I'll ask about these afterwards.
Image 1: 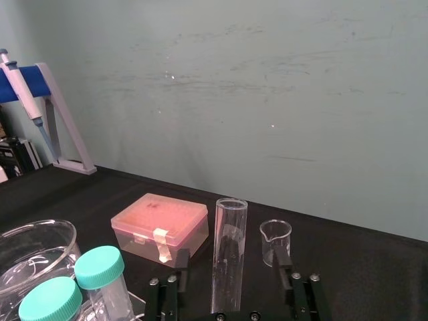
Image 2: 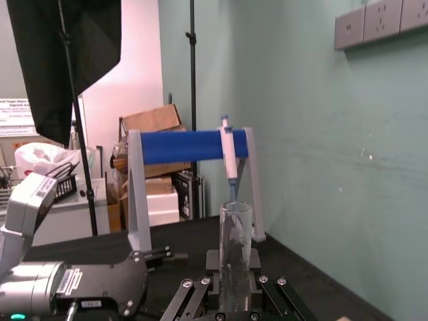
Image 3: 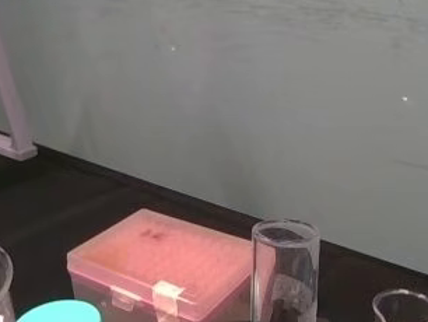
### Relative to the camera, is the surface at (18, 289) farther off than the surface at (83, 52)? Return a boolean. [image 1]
False

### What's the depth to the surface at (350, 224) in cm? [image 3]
82.5 cm.

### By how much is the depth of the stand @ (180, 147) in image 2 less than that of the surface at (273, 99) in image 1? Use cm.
10.7 cm.

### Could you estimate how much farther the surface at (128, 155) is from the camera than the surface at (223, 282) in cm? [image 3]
75.4 cm.

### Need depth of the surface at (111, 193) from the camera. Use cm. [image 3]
60.9 cm.

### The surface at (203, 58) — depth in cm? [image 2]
162.2 cm.

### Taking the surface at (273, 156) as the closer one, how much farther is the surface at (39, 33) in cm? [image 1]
34.7 cm.

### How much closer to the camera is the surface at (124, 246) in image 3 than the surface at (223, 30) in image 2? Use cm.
97.0 cm.

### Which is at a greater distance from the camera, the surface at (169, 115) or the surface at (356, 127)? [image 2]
The surface at (169, 115).

